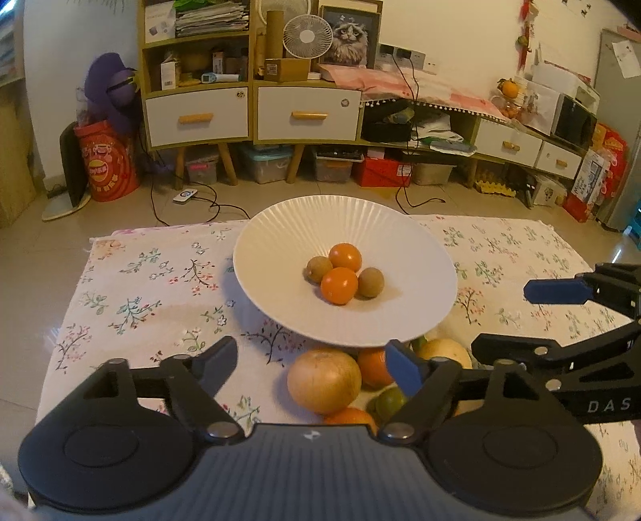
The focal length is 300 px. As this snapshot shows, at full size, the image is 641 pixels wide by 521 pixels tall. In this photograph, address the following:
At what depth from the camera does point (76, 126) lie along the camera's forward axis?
2.589ft

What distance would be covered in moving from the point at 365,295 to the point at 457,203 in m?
1.10

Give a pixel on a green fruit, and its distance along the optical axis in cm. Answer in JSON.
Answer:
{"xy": [390, 402], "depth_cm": 18.8}

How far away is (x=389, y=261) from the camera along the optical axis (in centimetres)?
31.1

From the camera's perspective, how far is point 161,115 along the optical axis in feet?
2.68

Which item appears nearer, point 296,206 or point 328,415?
point 328,415

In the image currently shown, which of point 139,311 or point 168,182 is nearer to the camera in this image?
point 139,311

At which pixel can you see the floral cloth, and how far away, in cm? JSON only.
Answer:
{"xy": [152, 289], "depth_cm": 26.7}

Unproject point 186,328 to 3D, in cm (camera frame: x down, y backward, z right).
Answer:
(4.7, -24.0, -10.8)

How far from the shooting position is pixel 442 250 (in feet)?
0.95

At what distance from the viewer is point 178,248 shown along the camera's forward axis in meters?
0.32

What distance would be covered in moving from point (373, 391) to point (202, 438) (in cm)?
18.5

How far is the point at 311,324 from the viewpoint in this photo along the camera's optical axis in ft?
0.72

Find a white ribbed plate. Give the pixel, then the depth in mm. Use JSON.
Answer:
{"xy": [280, 224], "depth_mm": 310}

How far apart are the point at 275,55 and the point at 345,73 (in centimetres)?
26.3

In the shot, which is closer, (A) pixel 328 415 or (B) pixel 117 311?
(A) pixel 328 415

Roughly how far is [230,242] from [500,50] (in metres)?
1.66

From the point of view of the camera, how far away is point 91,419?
0.168ft

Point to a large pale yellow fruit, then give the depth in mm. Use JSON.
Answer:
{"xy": [323, 380], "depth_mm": 180}

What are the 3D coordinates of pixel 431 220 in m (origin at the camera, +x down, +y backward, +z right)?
(-0.079, -0.405, 0.174)

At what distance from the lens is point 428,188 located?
1210 mm
